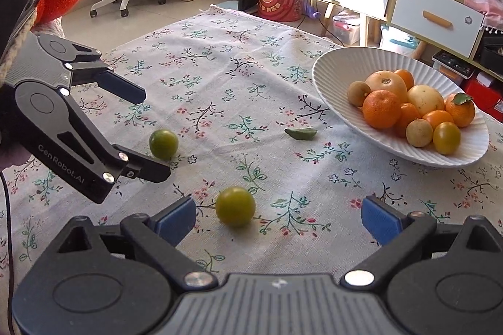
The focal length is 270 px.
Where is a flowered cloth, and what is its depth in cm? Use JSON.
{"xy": [226, 78], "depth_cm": 33.5}
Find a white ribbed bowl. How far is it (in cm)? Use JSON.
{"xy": [340, 67], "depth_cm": 30.8}
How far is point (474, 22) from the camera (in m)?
0.762
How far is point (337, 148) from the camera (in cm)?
25.6
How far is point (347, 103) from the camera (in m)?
0.269
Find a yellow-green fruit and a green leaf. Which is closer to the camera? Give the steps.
Yellow-green fruit: at (235, 202), depth ≈ 18.2 cm
Green leaf: at (460, 98), depth ≈ 24.1 cm
Compare the depths: 18.2 < 24.1
Closer: yellow-green fruit
